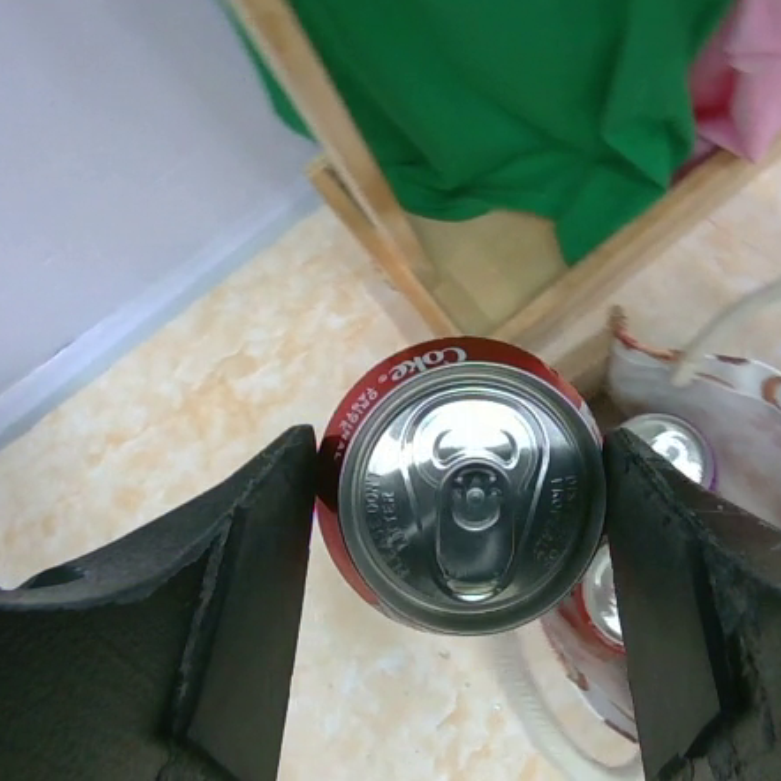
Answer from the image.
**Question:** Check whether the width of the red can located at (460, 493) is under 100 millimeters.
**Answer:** Yes.

